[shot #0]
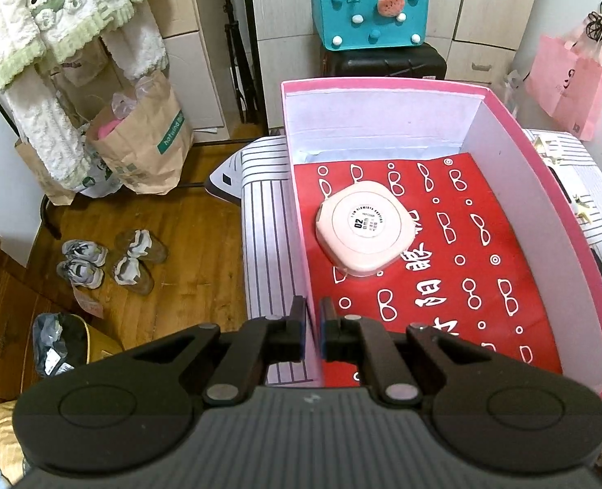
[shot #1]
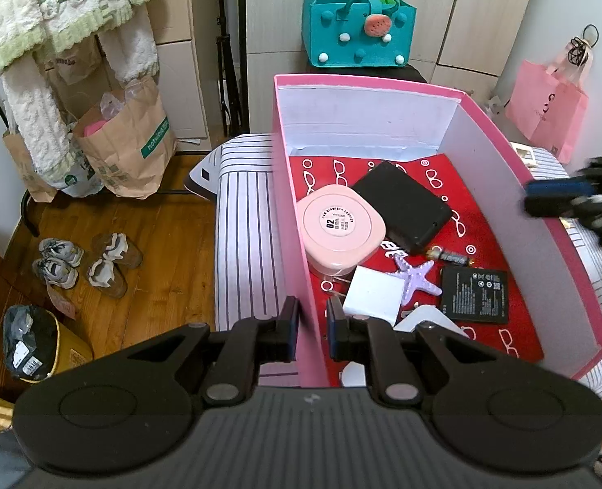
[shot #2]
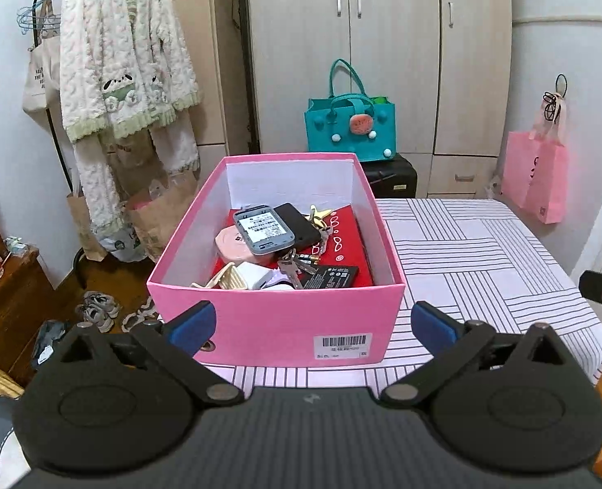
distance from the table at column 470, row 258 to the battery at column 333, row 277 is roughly 22.7 centimetres
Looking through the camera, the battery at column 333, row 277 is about 34.0 centimetres away.
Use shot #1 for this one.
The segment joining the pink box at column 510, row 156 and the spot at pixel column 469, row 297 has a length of 13.4 centimetres.
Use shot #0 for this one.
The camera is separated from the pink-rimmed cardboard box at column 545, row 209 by 19.4 centimetres.
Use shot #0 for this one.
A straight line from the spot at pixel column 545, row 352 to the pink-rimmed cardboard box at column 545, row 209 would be 12.0 centimetres long.
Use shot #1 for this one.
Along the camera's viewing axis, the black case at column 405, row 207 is 26.4 centimetres out.
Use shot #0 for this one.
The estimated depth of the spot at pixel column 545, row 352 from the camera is 17.9 centimetres.
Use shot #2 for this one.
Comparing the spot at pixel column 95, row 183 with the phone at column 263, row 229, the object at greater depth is the spot at pixel column 95, row 183.
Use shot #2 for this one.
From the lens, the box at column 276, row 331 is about 24.7 centimetres away.
